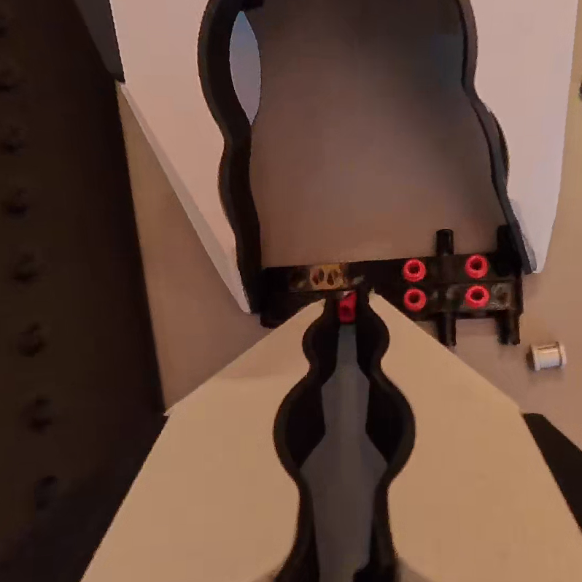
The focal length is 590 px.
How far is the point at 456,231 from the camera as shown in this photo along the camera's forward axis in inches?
6.48

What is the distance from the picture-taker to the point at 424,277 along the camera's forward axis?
0.157 meters

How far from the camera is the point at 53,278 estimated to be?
176mm

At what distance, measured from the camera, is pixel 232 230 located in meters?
0.151

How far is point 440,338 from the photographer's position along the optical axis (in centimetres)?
15.4

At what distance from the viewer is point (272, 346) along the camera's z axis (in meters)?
0.112

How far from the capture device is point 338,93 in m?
0.190
